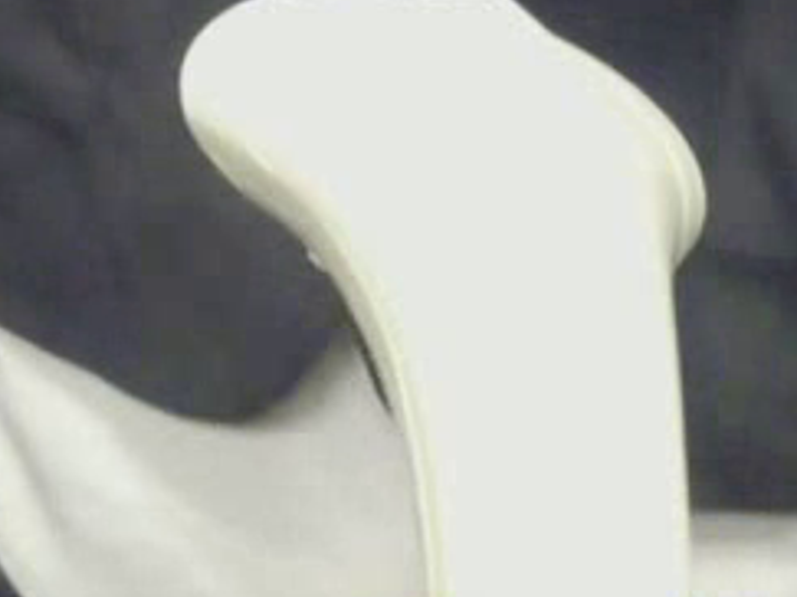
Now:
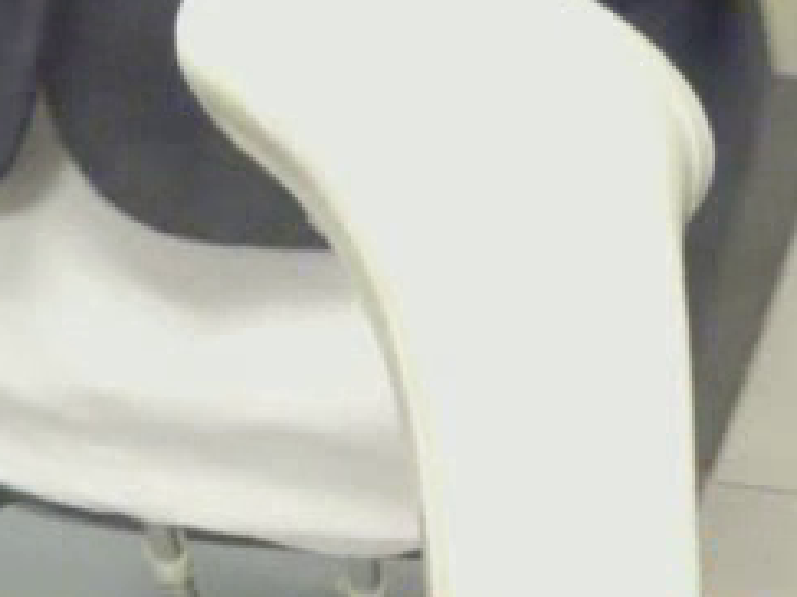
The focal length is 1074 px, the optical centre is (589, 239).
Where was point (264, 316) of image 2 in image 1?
hidden
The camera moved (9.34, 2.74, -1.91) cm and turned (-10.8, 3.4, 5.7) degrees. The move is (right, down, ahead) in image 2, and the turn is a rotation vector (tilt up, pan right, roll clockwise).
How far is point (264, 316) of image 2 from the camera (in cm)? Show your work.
Same point in image 1: hidden, so can't triangulate
Estimated depth ≈ 37.9 cm
